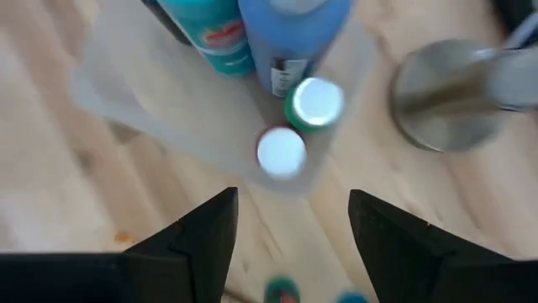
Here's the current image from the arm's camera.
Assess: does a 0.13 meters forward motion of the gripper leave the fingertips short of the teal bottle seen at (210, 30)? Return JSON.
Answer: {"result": false}
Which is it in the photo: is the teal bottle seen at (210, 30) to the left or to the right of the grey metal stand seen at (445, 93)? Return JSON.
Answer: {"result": "left"}
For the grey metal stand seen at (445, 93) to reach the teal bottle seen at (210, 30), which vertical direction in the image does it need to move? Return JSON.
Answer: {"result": "up"}
